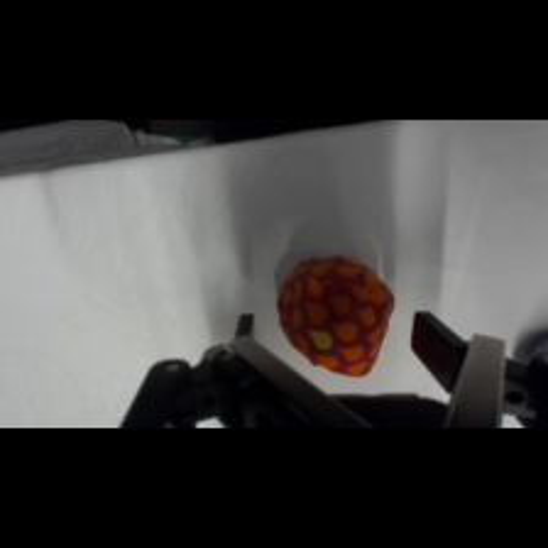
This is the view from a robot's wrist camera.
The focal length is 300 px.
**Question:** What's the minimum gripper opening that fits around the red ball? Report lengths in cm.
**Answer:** 6.0 cm

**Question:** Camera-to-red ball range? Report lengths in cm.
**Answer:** 14.6 cm

